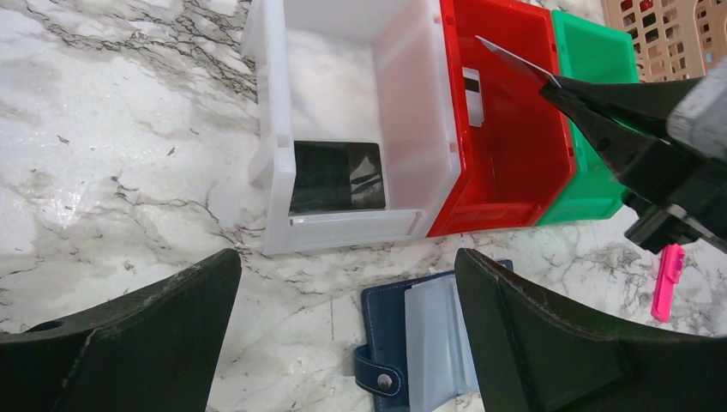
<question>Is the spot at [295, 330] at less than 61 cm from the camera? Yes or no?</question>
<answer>Yes.</answer>
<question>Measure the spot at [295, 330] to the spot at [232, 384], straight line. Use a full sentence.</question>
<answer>The Euclidean distance from the spot at [295, 330] to the spot at [232, 384] measures 5.1 cm.</answer>
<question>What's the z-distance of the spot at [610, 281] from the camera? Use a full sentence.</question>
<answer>The spot at [610, 281] has a depth from the camera of 42.8 cm.</answer>
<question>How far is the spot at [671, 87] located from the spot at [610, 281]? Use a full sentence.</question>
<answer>distance from the spot at [671, 87] to the spot at [610, 281] is roughly 33.1 cm</answer>
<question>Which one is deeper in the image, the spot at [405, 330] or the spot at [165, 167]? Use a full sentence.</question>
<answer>Looking at the spot at [165, 167] and the spot at [405, 330], the one further back is the spot at [405, 330].</answer>
